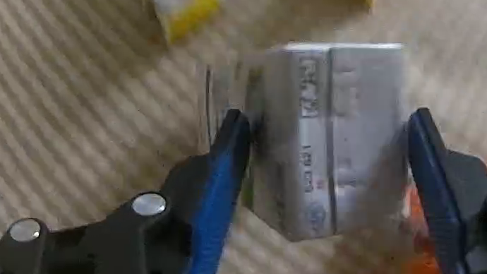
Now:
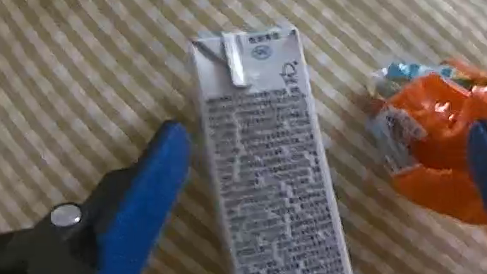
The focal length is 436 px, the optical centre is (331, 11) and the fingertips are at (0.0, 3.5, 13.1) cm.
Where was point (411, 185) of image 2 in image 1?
[415, 268]
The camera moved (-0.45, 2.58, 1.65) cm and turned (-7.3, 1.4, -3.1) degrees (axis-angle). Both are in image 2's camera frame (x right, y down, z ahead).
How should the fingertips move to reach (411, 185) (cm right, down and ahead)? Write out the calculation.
Match in image 1: (415, 268)
Lens distortion: too large to triangulate
Estimated depth ~ 15.8 cm
Right of the camera ~ 3.1 cm
Down from the camera ~ 6.8 cm
From the fingertips = (right, down, depth) - fingertips = (3.1, 6.8, 15.8) - (0.0, 3.5, 13.1) = (3.1, 3.3, 2.7) cm
Between the fingers? no
